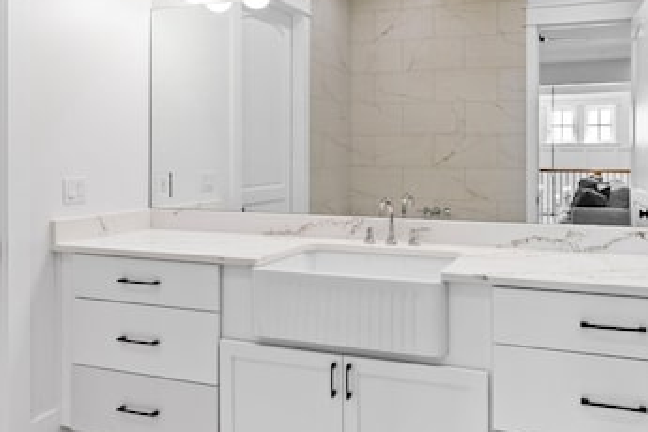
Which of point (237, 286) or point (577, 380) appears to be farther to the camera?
point (237, 286)

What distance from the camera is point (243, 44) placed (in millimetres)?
2670

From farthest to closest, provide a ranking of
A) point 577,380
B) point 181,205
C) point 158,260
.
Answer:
point 181,205
point 158,260
point 577,380

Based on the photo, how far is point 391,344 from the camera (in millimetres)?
1808

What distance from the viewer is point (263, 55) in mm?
2631

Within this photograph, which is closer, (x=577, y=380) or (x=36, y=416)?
(x=577, y=380)

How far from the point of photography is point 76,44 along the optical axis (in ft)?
8.17

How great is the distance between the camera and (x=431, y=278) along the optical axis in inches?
82.1

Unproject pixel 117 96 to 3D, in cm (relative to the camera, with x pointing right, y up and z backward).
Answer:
(-89, 54, -270)

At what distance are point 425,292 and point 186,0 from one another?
1845 millimetres

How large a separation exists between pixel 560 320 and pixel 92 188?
1972 mm

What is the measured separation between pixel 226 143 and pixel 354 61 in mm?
723

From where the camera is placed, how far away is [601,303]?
60.7 inches

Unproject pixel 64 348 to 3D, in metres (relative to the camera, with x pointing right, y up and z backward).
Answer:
(-0.98, -0.50, -2.51)

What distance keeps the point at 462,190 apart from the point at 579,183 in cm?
46

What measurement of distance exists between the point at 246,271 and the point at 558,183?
46.7 inches

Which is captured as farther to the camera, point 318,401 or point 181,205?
point 181,205

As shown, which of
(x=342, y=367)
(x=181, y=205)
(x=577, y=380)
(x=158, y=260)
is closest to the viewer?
(x=577, y=380)

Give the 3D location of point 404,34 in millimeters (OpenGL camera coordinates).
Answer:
(338, 753, -2309)

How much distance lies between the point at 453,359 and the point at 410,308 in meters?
0.20

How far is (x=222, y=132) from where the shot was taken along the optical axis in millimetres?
2744

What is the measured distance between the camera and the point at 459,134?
88.5 inches

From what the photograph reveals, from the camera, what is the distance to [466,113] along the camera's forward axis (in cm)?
223
